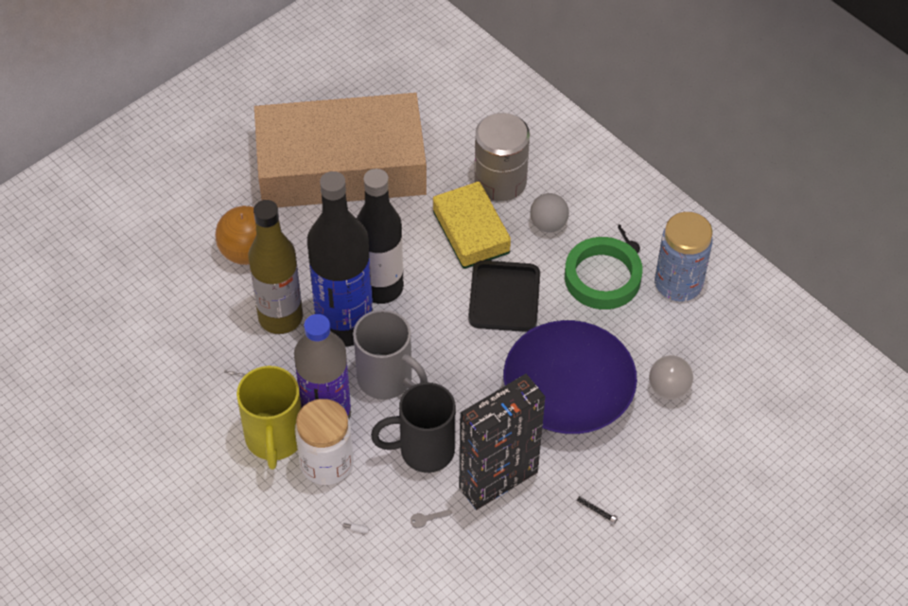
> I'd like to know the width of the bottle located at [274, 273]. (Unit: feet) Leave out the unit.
0.2
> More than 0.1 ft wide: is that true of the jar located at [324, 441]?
yes
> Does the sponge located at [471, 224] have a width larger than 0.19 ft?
yes
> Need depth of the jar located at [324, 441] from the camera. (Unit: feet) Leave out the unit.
6.7
